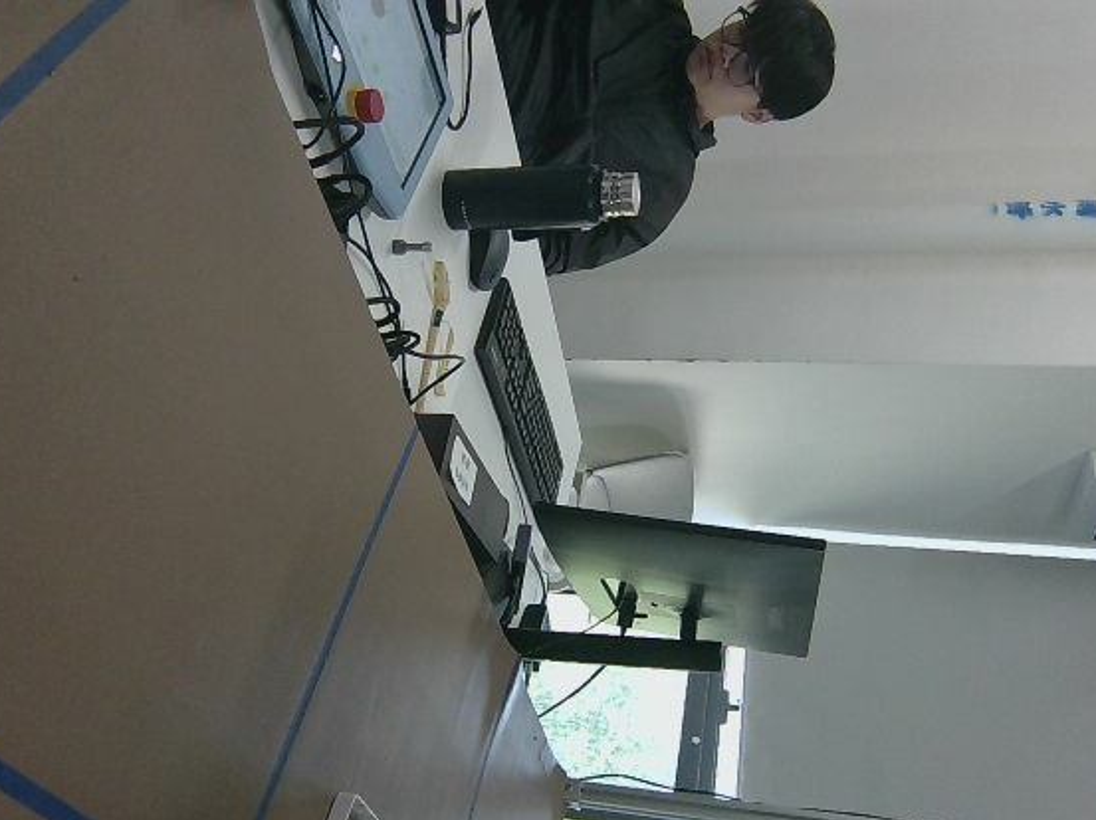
Would a 3 centimetres gap between the fingers be too small for the black bottle? Answer in JSON.
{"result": true}
If the black bottle at (549, 197) had to go to where the monitor at (708, 583) is, what would the move be in the camera's left/right, up/down and forward/back directions? In centimeters, please. Count right and down and forward as positive. Answer in JSON.
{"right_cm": 19.0, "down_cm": 44.6, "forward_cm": 5.6}
